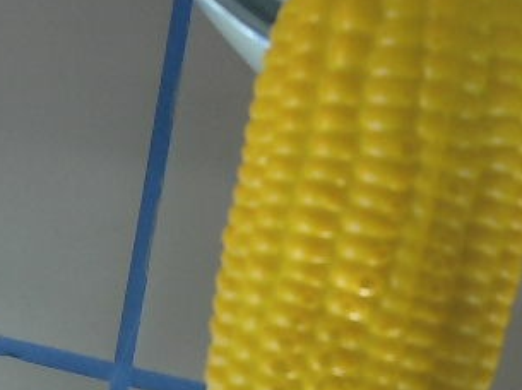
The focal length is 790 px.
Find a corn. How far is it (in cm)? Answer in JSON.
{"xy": [384, 204], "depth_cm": 12.6}
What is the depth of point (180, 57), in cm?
37.7
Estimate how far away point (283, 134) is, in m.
0.133
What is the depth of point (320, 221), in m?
0.129
